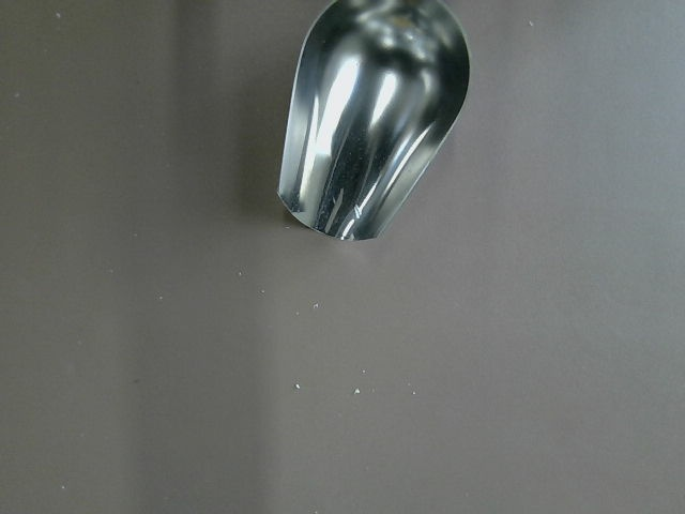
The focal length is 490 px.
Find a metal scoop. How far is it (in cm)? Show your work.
Location: (379, 93)
Edge pixels: (291, 101), (449, 130)
Apparent span = √((449 - 291)² + (130 - 101)²) = 161 px
Physical span ≈ 9.2 cm
Depth = focal length · physical span / apparent span = 490 · 9.2 / 161 = 28.0 cm
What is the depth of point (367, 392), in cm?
32.7
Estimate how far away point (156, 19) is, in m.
0.31
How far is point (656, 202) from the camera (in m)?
0.32
